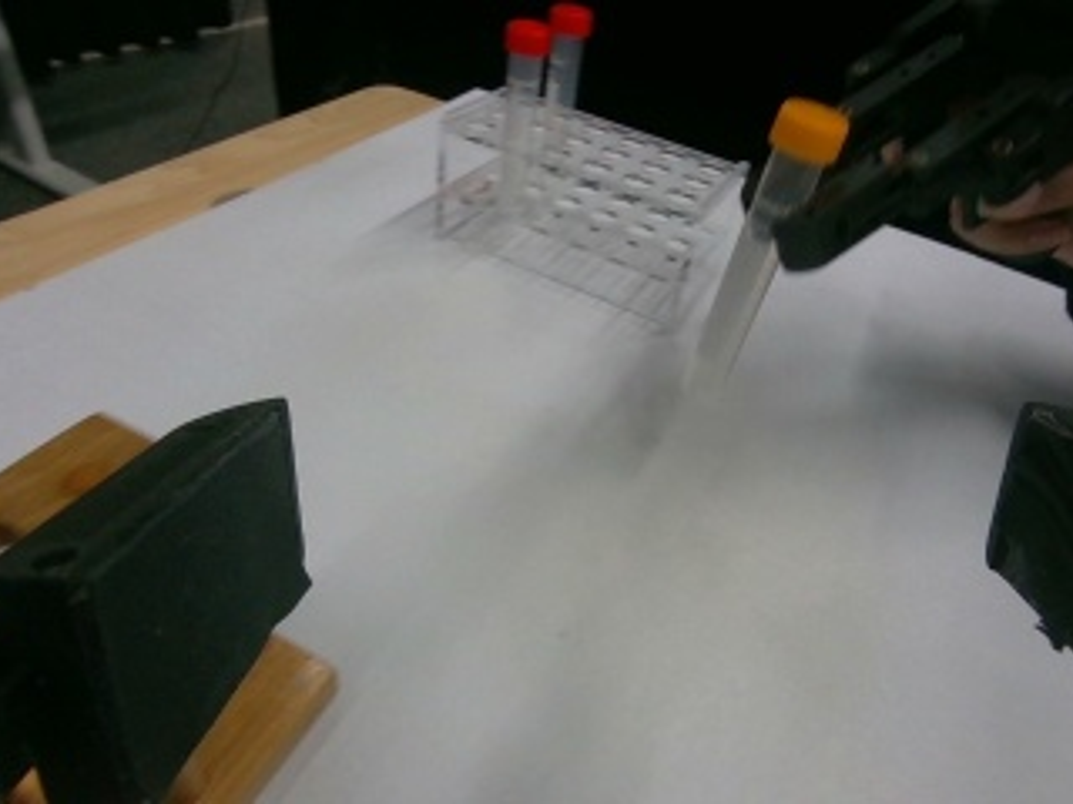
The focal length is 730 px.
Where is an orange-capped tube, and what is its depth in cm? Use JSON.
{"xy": [809, 125], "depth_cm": 21.0}
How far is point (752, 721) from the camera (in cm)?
23.8
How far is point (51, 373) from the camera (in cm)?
30.6
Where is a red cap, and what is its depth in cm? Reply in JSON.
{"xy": [531, 38], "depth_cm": 35.2}
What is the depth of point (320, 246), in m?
0.411
